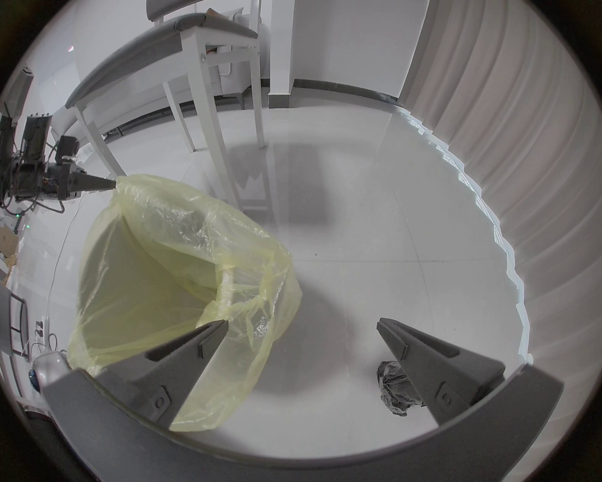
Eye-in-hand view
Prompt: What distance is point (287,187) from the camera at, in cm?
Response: 50.2 cm

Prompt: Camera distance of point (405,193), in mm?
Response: 541 mm

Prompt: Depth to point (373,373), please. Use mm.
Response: 270 mm

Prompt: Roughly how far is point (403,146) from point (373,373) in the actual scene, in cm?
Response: 105.1 cm

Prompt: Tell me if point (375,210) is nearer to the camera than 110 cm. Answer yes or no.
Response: Yes

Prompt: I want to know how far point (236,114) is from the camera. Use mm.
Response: 813 mm

